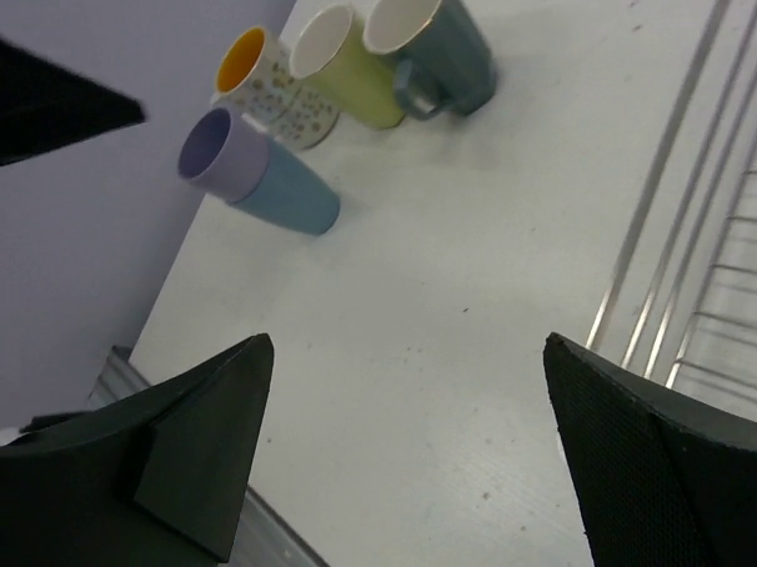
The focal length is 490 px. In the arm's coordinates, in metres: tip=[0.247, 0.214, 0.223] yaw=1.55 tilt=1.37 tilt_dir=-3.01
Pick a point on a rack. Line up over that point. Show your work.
Rack: at (706, 270)
Going straight down, the gripper lands at: (613, 422)
Error right in the picture: about 0.072 m
Error up in the picture: about 0.084 m
Picture right, in the arm's axes = (cos(yaw), sin(yaw)) = (cos(1.55), sin(1.55)) = (0.021, 1.000)
Picture up, in the arm's axes = (-sin(yaw), cos(yaw)) = (-1.000, 0.021)
Move = error right * picture right + error up * picture up = 0.072 * (0.021, 1.000) + 0.084 * (-1.000, 0.021) = (-0.082, 0.074) m
New position = tip + move = (0.247, 0.214) + (-0.082, 0.074) = (0.165, 0.288) m
Length of the move = sqrt((-0.082)^2 + 0.074^2) = 0.110 m
Lined up before the move (within 0.02 m)? 0.110 >= 0.02, so no
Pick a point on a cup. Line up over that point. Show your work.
Cup: at (420, 24)
Going straight down, the gripper lands at: (613, 422)
Error right in the picture: about -0.061 m
Error up in the picture: about 0.291 m
Picture right, in the arm's axes = (cos(yaw), sin(yaw)) = (cos(1.55), sin(1.55)) = (0.021, 1.000)
Picture up, in the arm's axes = (-sin(yaw), cos(yaw)) = (-1.000, 0.021)
Move = error right * picture right + error up * picture up = -0.061 * (0.021, 1.000) + 0.291 * (-1.000, 0.021) = (-0.292, -0.055) m
New position = tip + move = (0.247, 0.214) + (-0.292, -0.055) = (-0.045, 0.159) m
Length of the move = sqrt((-0.292)^2 + (-0.055)^2) = 0.297 m
Lined up before the move (within 0.02 m)? 0.297 >= 0.02, so no
